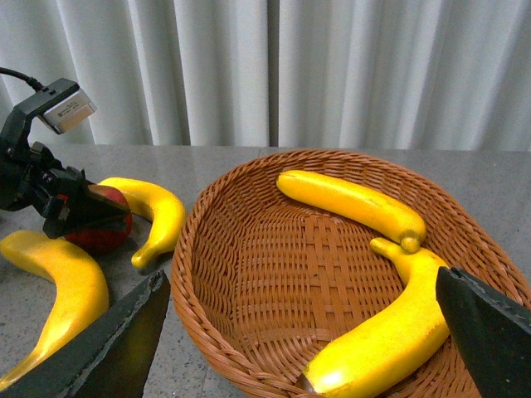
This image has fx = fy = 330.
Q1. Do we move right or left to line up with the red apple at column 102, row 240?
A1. Left.

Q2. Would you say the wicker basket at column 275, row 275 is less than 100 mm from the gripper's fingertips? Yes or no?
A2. No.

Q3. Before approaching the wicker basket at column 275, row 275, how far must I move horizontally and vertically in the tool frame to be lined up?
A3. Right by 1 mm / down by 149 mm.

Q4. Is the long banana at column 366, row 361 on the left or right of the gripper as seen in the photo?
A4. Right.

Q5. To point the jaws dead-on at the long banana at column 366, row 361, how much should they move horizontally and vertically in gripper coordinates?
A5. Right by 53 mm / down by 114 mm.

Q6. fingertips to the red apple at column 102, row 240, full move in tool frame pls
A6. Left by 181 mm / down by 139 mm / forward by 204 mm.

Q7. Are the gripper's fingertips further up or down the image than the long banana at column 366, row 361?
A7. Up.

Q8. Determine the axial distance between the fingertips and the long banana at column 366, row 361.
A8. 50 mm.

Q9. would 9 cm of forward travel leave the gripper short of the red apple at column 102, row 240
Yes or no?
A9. Yes.

